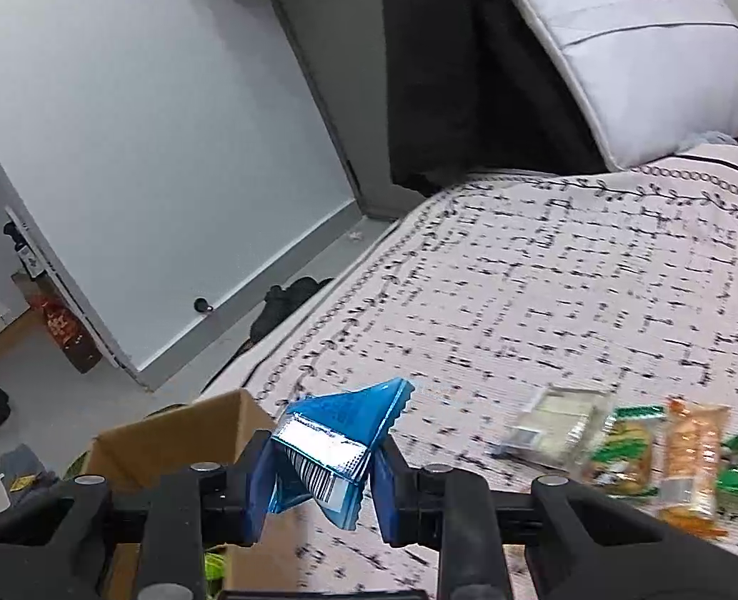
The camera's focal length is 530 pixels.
what depth is the spot at (228, 199) at
(in mm)
Approximately 1491 mm.

Of the spot at (704, 306) and the spot at (440, 294), which one is farther from the camera?
I'd go with the spot at (440, 294).

Could you figure out which of the spot at (368, 8) and the spot at (611, 253) is farther away?
My answer is the spot at (368, 8).

What's the depth of the spot at (301, 424) in this frame in mm?
Close to 136 mm.

At what distance from the camera does the spot at (199, 138) appear in mm?
Around 1388 mm.

Distance of the spot at (611, 253) relative to the spot at (704, 306) in mm?
I'd say 123 mm.

